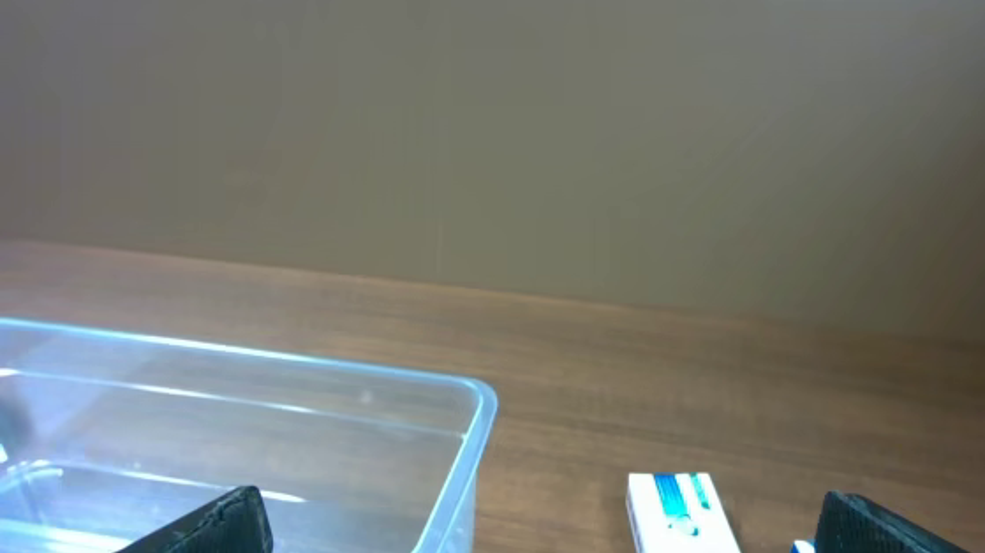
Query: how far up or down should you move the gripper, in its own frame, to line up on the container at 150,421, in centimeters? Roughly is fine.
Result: down by 12 centimetres
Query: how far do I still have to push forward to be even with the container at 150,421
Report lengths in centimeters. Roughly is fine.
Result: 20 centimetres
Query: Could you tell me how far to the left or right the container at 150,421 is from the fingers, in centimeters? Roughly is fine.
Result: left by 24 centimetres
